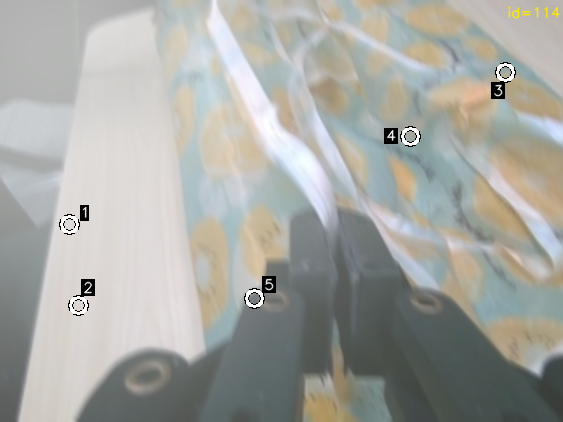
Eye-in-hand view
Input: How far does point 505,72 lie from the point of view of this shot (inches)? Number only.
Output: 9
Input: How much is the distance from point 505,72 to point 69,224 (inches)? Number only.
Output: 12
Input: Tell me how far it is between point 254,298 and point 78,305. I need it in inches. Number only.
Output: 8
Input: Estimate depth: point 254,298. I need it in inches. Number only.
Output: 3
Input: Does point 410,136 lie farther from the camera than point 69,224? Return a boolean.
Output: false
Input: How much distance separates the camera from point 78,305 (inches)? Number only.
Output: 9
